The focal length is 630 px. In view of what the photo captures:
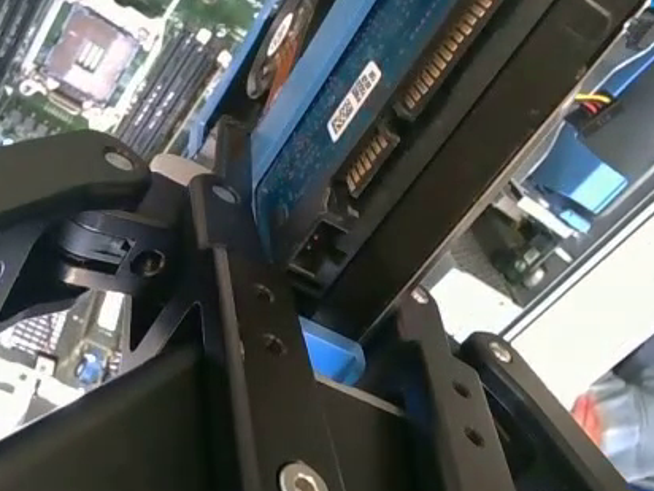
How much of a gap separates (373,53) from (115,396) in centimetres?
7.3

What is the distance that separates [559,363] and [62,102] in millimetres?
554

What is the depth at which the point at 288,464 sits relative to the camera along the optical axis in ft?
0.218

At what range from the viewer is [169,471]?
66 millimetres

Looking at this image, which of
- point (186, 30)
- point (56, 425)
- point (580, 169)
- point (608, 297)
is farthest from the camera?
point (608, 297)

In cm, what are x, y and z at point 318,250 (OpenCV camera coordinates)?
(-0.2, 0.1, 11.0)

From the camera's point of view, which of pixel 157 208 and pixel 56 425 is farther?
pixel 157 208

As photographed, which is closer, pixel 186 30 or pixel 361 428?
pixel 361 428

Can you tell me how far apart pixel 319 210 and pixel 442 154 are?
0.022 meters

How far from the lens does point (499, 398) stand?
0.112 metres

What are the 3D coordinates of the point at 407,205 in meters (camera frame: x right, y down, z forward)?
(0.013, -0.007, 0.103)

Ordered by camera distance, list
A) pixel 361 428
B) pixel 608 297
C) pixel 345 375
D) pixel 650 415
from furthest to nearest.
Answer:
1. pixel 650 415
2. pixel 608 297
3. pixel 345 375
4. pixel 361 428

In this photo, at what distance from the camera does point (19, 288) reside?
3.53 inches

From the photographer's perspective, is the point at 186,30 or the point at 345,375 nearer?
the point at 345,375

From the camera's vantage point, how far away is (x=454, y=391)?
0.096 metres

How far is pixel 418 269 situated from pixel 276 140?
0.041m

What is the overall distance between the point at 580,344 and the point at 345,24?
2.070 ft

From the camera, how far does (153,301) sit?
10.4 centimetres

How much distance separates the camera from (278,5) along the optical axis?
0.573 ft

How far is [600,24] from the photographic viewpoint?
0.291 ft

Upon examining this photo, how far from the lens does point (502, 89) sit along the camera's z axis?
0.308 ft

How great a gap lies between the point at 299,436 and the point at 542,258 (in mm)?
381

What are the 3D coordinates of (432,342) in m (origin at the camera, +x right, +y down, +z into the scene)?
(0.017, 0.016, 0.107)
